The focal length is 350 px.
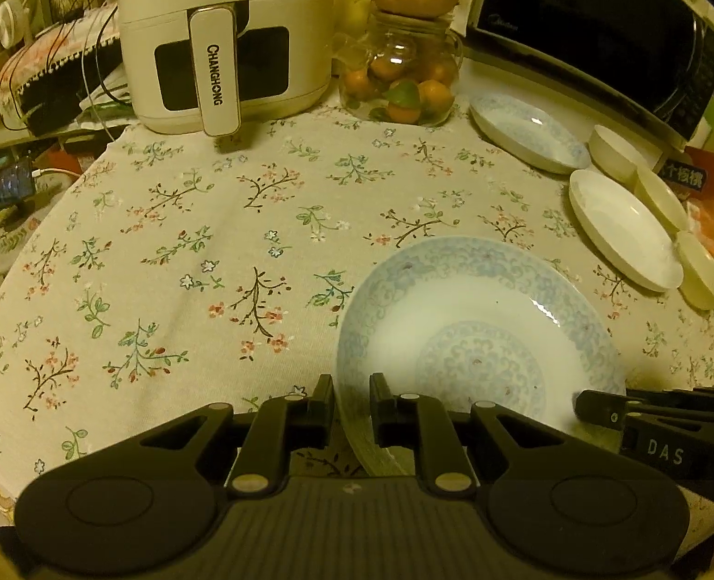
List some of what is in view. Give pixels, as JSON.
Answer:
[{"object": "dark microwave", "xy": [599, 44]}]

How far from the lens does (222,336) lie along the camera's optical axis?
183 mm

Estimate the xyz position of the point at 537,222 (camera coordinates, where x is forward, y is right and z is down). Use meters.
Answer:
(0.281, 0.166, -0.063)

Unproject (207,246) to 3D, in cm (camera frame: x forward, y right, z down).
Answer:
(21.8, -10.2, -3.0)

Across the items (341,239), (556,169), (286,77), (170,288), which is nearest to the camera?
(170,288)

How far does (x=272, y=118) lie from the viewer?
31.8cm

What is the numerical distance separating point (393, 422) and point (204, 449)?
0.056 m

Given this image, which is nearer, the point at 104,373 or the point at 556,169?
the point at 104,373

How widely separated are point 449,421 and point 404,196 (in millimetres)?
217

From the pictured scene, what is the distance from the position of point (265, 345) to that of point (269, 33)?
0.893 feet

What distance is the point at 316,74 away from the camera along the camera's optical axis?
0.310 metres

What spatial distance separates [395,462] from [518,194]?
276mm

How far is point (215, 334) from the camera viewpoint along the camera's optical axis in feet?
0.601

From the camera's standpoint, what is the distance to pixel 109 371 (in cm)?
15.9

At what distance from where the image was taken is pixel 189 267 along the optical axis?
0.677 ft

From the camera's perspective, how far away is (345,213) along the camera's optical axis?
0.250m

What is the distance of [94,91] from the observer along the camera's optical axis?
49.0 centimetres

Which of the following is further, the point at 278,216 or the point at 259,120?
the point at 259,120
